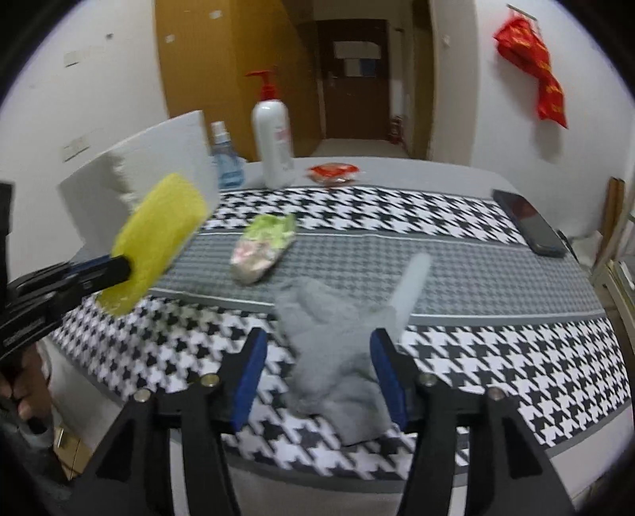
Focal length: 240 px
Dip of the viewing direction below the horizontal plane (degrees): 41
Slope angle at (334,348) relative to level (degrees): 5
